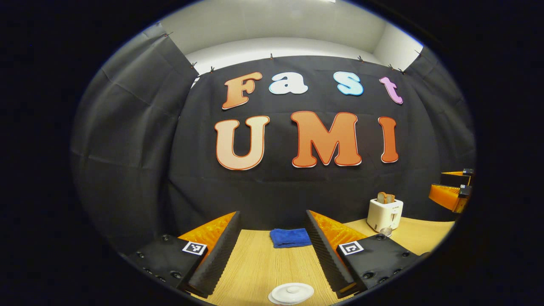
> Give me the range from the camera to the point at (298, 106). Give it in meters. Number only.
0.695
> which is deeper the folded blue cloth near (290, 237) or the point at (292, 94)
point at (292, 94)
> Find the distance between the point at (372, 175) and the camera. Give it in meters. Number only.
0.538
> Does the camera see the point at (347, 127) from a shorter distance than the point at (220, 239)?
no
